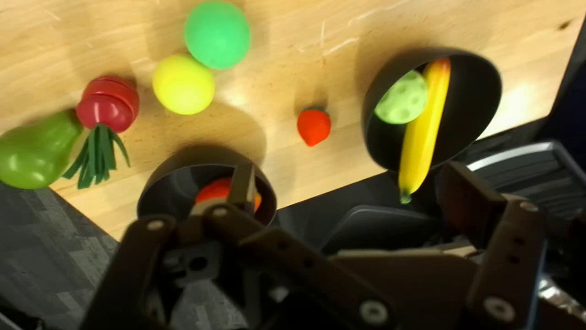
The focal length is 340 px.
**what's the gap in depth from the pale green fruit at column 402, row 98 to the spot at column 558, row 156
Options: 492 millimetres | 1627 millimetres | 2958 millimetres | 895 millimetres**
895 millimetres

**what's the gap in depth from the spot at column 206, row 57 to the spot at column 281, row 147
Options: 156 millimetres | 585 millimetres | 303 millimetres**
156 millimetres

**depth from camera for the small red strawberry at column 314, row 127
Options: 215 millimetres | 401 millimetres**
401 millimetres

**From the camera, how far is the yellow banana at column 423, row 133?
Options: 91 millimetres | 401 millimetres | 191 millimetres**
401 millimetres

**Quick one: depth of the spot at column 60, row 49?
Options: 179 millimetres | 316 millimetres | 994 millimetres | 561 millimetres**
316 millimetres

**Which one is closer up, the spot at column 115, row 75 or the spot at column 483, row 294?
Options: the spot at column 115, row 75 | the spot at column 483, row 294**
the spot at column 483, row 294

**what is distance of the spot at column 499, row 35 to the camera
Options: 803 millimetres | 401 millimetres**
401 millimetres

